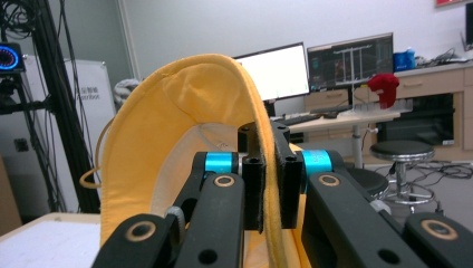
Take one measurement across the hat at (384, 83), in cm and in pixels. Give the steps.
True size ≈ 18.6 cm
Edge pixels: (378, 73), (394, 101)
Apparent size = √((394 - 378)² + (101 - 73)²) = 32 px
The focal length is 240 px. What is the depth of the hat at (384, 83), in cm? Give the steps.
Distance = focal length × true size / apparent size = 240 × 18.6 / 32 = 139.5 cm
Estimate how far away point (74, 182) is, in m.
1.358
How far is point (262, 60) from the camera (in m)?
1.744
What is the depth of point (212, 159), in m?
0.087
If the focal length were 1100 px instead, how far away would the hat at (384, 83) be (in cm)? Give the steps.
Distance = focal length × true size / apparent size = 1100 × 18.6 / 32 = 639.4 cm
